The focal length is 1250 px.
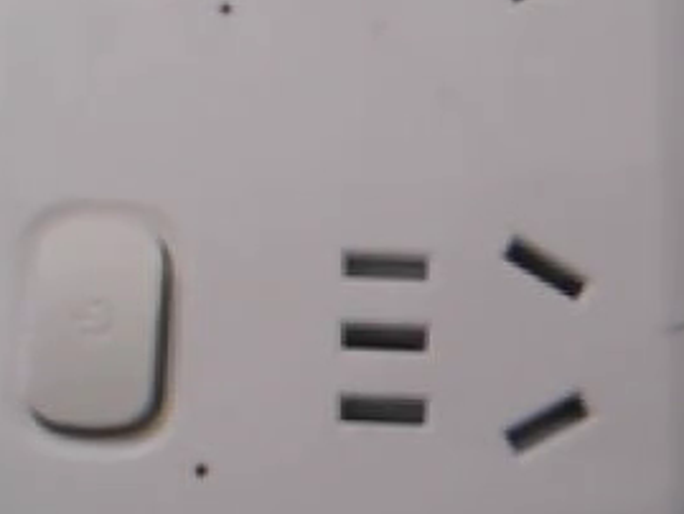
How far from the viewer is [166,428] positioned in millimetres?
101

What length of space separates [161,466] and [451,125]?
38 millimetres

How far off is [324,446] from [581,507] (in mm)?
21

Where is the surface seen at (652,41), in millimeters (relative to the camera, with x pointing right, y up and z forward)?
(28, 19, 115)

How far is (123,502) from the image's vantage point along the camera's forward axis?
9.9cm

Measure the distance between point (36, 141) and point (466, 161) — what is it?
0.04 meters

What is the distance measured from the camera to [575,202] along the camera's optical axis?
0.11m

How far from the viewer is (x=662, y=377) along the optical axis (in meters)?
0.11

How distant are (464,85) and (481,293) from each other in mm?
19

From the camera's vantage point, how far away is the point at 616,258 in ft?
0.36

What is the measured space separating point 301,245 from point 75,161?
0.02 metres

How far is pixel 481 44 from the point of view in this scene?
0.368 ft

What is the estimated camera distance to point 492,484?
10.2cm

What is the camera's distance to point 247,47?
110 millimetres

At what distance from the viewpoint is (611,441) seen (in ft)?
0.34

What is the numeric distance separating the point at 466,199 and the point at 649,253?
0.054ft

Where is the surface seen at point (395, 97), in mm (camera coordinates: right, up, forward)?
(5, 14, 110)

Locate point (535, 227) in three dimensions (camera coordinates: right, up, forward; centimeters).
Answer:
(1.7, 0.3, 10.9)
